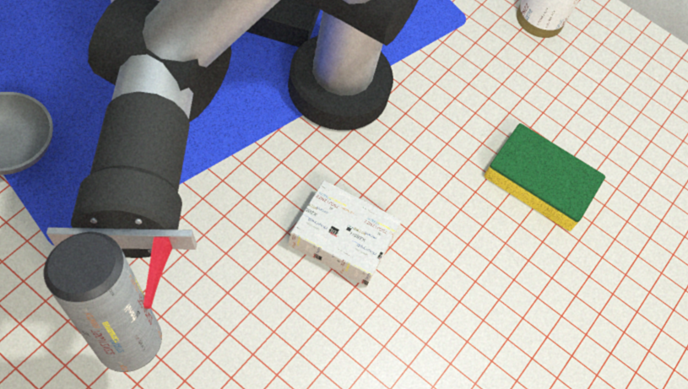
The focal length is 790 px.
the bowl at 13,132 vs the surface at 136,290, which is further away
The bowl at 13,132
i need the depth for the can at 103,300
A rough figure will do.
522 millimeters
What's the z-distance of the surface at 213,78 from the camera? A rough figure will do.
727 millimeters
